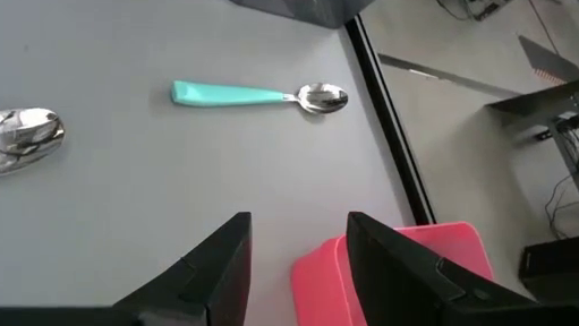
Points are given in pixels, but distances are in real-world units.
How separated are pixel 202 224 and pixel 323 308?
107 millimetres

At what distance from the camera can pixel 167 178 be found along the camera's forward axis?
0.273 m

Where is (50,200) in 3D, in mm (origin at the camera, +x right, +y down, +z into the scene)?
(-151, 24, 224)

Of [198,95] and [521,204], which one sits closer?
[198,95]

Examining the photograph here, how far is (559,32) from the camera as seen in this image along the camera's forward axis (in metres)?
4.412

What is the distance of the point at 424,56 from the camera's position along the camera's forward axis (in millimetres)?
2418

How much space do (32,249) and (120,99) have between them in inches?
4.83

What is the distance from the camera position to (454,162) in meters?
2.150

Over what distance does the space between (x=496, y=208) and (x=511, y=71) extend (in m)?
1.552

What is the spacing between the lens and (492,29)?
129.57 inches

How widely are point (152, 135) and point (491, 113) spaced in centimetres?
285.5

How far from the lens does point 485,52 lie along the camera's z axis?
3019 millimetres

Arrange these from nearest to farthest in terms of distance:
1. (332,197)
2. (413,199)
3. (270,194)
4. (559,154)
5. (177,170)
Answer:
(177,170)
(270,194)
(332,197)
(413,199)
(559,154)

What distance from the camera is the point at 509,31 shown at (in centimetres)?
353.6

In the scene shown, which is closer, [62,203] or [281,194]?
[62,203]

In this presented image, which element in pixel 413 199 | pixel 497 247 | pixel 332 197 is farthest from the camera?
pixel 497 247

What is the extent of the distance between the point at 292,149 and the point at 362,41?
205 millimetres

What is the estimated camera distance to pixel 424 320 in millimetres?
68

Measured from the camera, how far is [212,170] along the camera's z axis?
29.8 cm

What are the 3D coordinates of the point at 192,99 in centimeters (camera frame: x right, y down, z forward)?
(-8.0, -5.2, 29.9)

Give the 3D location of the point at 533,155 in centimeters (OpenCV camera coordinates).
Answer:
(181.0, -5.4, 279.4)

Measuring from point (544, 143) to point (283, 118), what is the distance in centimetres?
333.7

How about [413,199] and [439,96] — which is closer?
[413,199]
